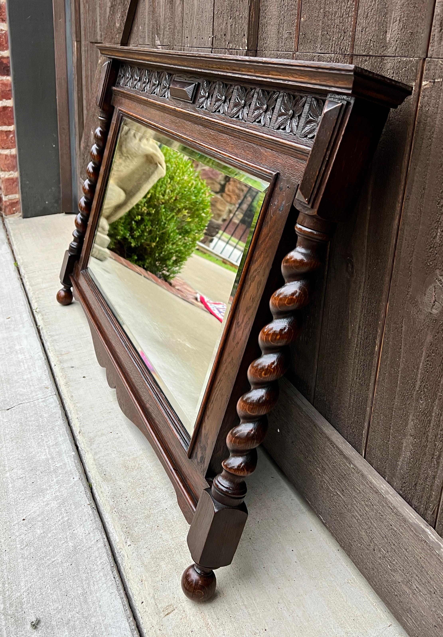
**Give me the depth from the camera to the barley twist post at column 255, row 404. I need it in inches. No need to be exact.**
approx. 38 inches

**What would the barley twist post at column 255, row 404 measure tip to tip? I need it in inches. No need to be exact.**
approx. 20 inches

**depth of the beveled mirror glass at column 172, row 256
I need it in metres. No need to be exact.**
approx. 1.38 metres

